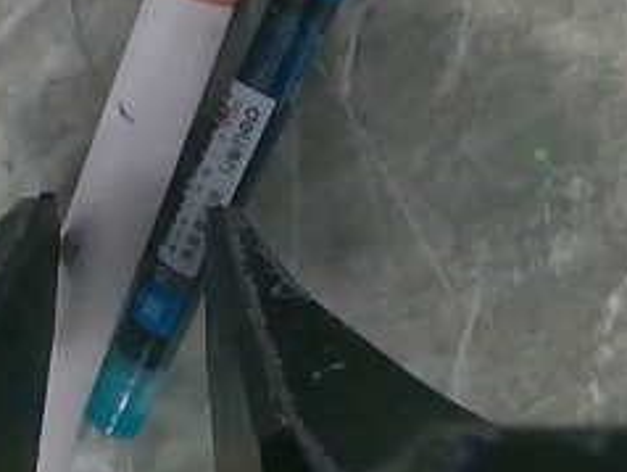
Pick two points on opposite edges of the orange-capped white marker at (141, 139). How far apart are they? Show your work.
Real size ≈ 1.2 cm
Edge pixels: (101, 125), (178, 153)
Size in the image = √((178 − 101)² + (153 − 125)²) = 82 px
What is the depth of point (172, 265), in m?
0.156
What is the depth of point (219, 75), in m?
0.157
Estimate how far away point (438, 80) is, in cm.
16.0
